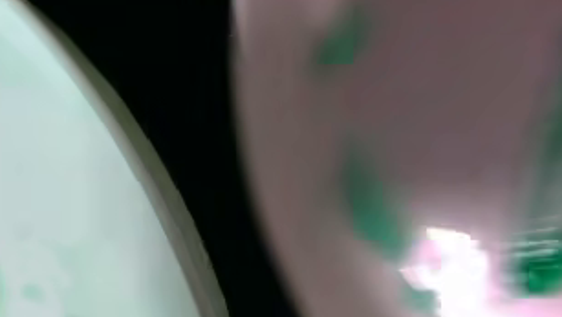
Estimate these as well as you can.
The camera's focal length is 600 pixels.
viewer distance to pixel (460,250) (centimetres): 11
pixel (123,284) depth (from camera) (centimetres): 11
pixel (57,184) distance to camera (centimetres): 10
distance camera to pixel (443,235) (centimetres): 11
pixel (498,79) depth (centimetres): 11
pixel (460,250) → pixel (539,15) length (centimetres): 4
sensor-to-pixel (539,15) distance (centimetres): 10
viewer distance to pixel (486,244) (centimetres): 11
